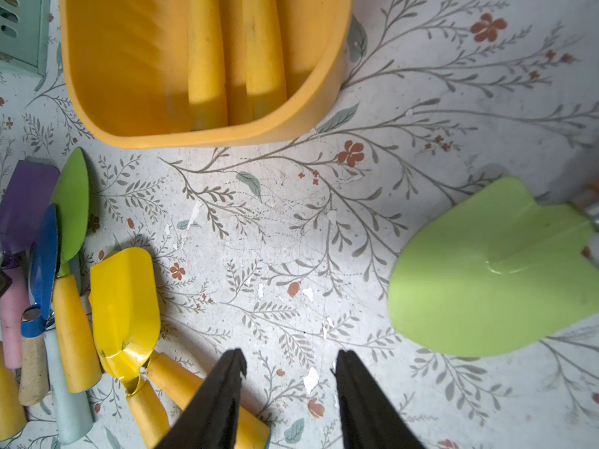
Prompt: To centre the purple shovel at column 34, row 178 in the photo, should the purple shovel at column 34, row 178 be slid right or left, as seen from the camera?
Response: right

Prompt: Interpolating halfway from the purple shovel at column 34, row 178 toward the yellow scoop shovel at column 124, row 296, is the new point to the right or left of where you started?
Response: right

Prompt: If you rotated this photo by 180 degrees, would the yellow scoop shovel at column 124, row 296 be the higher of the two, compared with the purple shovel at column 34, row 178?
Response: yes

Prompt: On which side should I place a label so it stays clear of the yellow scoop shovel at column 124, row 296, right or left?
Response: right

